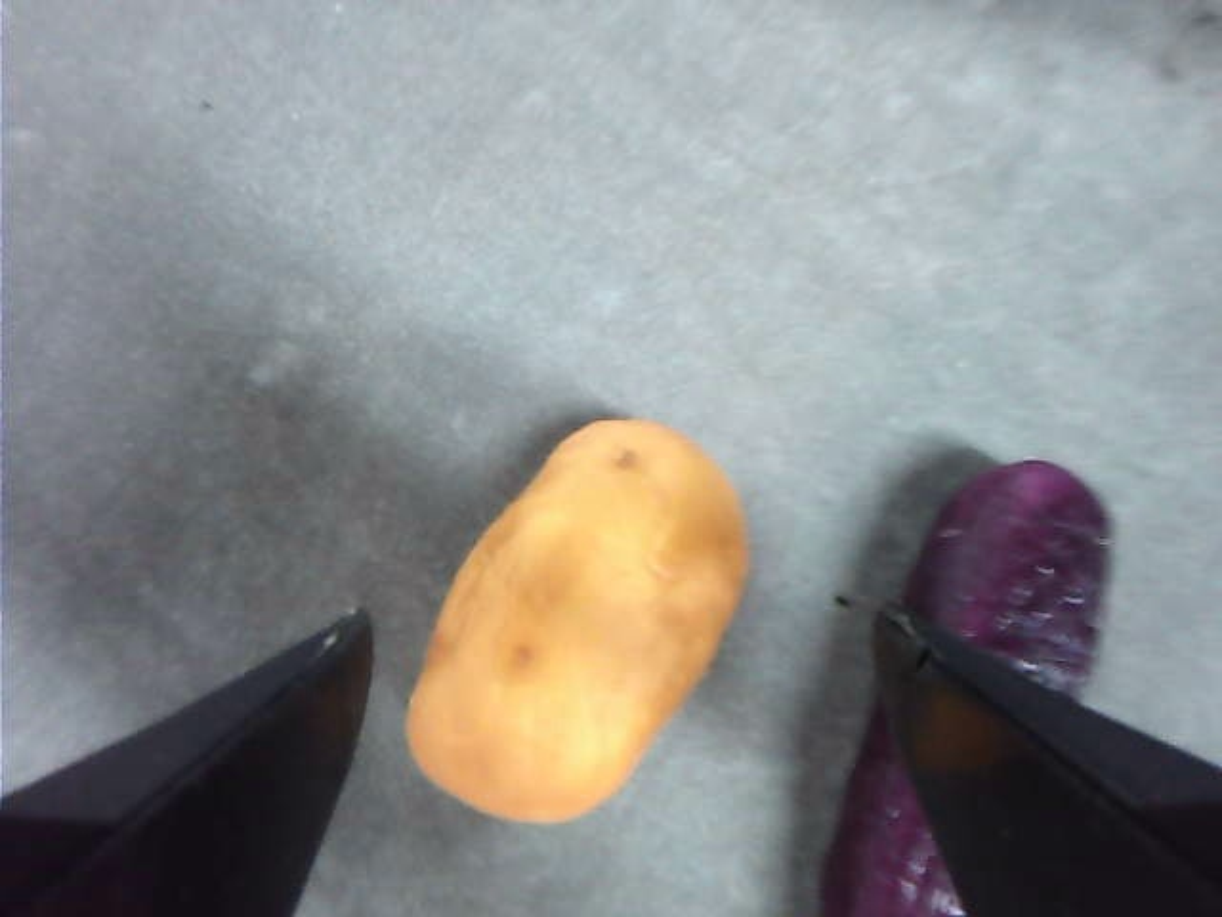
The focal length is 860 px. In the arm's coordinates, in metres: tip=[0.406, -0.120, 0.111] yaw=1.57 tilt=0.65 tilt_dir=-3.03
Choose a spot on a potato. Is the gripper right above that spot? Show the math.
Potato: at (583, 621)
Spot straight below the gripper: (645, 656)
Offset right in the image ≈ -0.013 m
Offset up in the image ≈ 0.007 m
Image right, in the arm's axes = (cos(yaw), sin(yaw)) = (cos(1.57), sin(1.57)) = (0.001, 1.000)
Image up, in the arm's axes = (-sin(yaw), cos(yaw)) = (-1.000, 0.001)
Move = offset right × image right + offset up × image up = -0.013 × (0.001, 1.000) + 0.007 × (-1.000, 0.001) = (-0.007, -0.013) m
Goal = tip + move = (0.406, -0.120) + (-0.007, -0.013) = (0.399, -0.133) m
Length of the move = √((-0.007)² + (-0.013)²) = 0.015 m
Lined up (within 0.02 m)? 0.015 < 0.02, so yes
